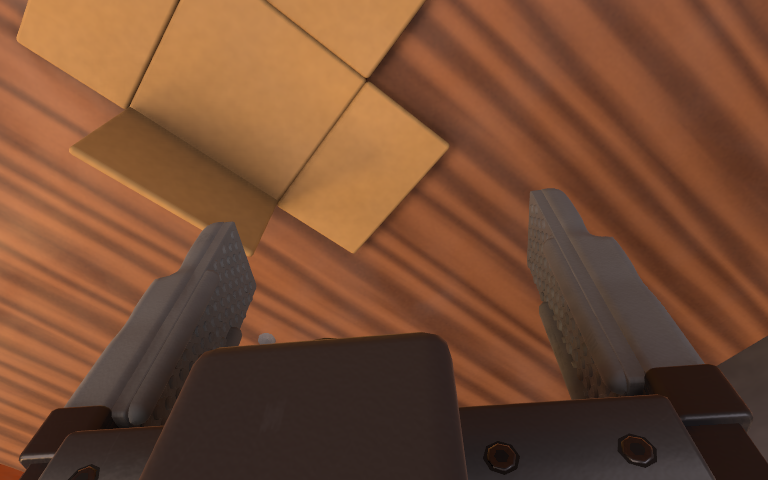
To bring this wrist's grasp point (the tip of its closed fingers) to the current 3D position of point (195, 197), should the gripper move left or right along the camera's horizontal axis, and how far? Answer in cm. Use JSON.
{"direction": "left", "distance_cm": 8.1}

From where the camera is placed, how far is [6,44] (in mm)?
208

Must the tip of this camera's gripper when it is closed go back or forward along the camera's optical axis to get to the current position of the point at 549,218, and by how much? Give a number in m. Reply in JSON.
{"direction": "back", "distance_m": 0.027}

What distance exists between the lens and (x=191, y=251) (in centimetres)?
14.1

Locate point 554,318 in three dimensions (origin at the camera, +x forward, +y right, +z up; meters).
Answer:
(0.129, 0.047, -0.022)

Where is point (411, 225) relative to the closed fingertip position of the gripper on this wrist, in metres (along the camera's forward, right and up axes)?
(0.096, 0.015, 0.008)

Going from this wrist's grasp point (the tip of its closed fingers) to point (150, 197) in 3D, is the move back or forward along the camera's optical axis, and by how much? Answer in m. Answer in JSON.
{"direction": "forward", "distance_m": 0.031}

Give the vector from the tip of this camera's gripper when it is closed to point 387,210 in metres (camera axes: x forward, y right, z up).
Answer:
(0.085, 0.002, 0.016)

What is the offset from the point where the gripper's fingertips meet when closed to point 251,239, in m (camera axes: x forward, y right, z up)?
(0.050, -0.058, 0.001)

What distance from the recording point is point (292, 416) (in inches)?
1.88

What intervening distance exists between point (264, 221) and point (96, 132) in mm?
77

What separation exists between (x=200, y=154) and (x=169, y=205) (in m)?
0.04

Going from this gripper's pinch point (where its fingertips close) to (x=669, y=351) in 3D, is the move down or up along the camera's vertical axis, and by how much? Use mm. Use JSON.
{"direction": "down", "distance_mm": 20}

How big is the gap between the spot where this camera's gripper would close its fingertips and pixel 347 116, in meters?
0.08

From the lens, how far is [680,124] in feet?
0.73

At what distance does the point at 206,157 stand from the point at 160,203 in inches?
1.75

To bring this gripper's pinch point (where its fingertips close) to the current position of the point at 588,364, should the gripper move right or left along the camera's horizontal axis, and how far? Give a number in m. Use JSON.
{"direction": "right", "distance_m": 0.045}

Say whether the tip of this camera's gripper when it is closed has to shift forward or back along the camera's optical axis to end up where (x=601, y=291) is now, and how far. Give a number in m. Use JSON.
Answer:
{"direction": "back", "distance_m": 0.055}

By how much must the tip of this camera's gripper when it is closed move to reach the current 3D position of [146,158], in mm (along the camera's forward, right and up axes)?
(42, -101, 35)

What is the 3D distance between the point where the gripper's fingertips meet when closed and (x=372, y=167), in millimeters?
81
